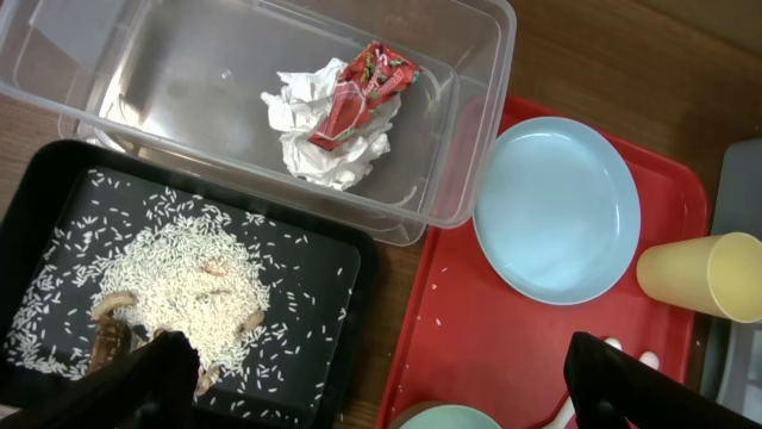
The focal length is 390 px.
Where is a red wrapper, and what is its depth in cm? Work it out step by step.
Location: (379, 75)
Endpoints: (339, 79), (372, 112)
Size in pixels = √((372 − 339)² + (112 − 79)²) = 47 px
Actual size ≈ 4.0 cm
Distance from the camera = focal length × actual size ÷ size in pixels = 390 × 4.0 ÷ 47 = 33.2 cm
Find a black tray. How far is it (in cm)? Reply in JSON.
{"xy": [75, 172], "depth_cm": 31.0}
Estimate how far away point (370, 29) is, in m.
0.364
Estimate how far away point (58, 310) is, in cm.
29.6
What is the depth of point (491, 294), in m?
0.370
